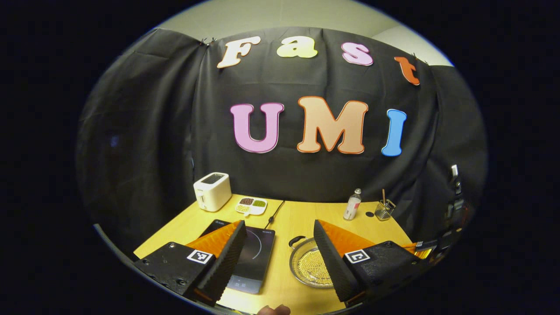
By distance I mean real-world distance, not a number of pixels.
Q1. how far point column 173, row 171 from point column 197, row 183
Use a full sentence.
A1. Going straight from point column 173, row 171 to point column 197, row 183 covers 0.262 m.

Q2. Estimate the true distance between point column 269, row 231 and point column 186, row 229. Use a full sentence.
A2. The distance separating point column 269, row 231 and point column 186, row 229 is roughly 0.344 m.

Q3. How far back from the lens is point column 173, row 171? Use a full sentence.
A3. The estimated depth of point column 173, row 171 from the camera is 0.643 m.

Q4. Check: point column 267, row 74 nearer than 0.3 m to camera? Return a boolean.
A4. false

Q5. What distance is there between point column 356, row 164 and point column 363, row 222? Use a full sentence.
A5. From point column 356, row 164 to point column 363, row 222 it is 0.335 m.

